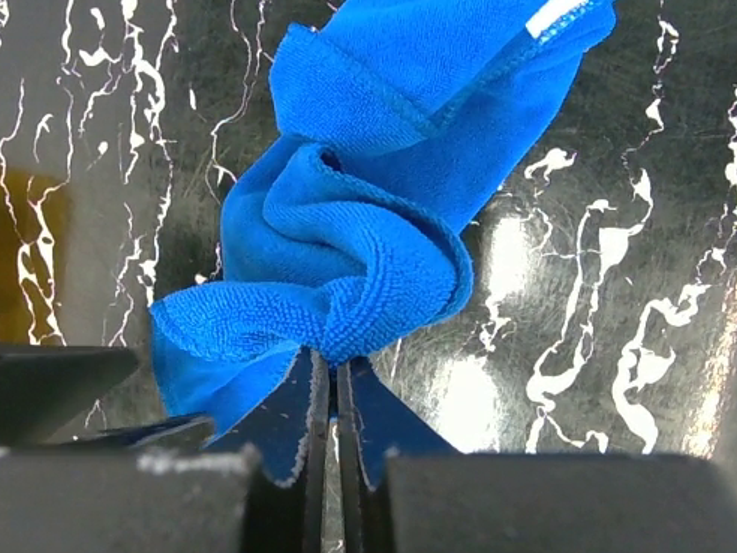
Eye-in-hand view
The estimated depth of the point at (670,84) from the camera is 0.266 metres.
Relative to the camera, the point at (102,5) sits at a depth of 0.302 metres.
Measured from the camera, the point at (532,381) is 0.297 metres away.
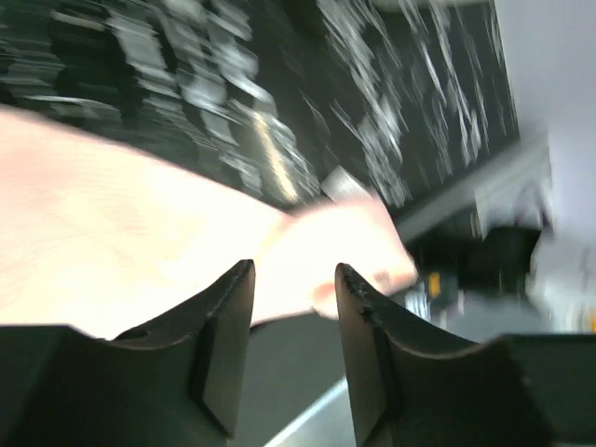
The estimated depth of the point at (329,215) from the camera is 0.382 metres.
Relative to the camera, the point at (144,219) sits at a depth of 0.299 metres.
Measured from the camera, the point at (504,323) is 0.581 metres away.
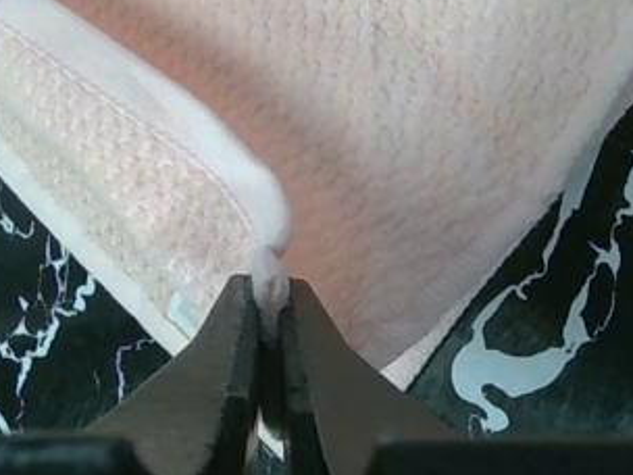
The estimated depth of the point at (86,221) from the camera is 0.203 metres.
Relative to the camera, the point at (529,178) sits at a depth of 0.157 metres.
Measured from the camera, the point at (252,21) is 0.178 metres away.
